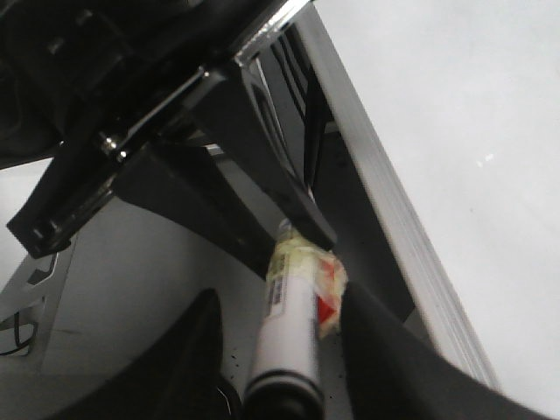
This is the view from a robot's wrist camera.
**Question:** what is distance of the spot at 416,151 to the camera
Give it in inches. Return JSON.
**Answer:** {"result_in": 9.4}

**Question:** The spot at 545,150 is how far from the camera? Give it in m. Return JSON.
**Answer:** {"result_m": 0.193}

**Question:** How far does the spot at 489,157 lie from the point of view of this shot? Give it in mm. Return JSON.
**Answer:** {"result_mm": 210}

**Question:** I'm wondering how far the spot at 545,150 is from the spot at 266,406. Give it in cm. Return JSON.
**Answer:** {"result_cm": 17.8}

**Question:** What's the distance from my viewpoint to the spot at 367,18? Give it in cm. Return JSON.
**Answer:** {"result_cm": 29.1}

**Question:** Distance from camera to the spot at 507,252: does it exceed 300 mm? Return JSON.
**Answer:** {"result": false}

